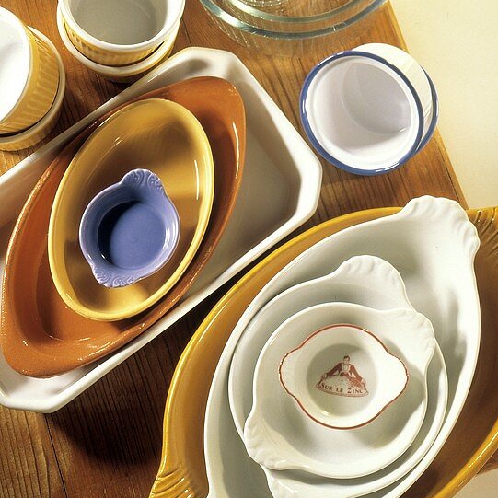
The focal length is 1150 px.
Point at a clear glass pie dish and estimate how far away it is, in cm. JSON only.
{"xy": [317, 7], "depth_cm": 88.1}
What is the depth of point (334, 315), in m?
0.806
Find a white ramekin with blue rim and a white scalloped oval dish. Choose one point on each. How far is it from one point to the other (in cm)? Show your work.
White ramekin with blue rim: pixel (362, 112), depth ≈ 92.4 cm
White scalloped oval dish: pixel (430, 291), depth ≈ 82.2 cm
Difference across the image ≈ 13.2 cm
Depth difference = 92.4 − 82.2 = 10.2 cm
Total distance = √(difference across the image² + depth difference²) = √(13.2² + 10.2²) = 16.7 cm
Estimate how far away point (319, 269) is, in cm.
82.5
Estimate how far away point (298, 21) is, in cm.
85.2
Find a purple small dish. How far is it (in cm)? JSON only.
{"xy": [129, 229], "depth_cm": 84.0}
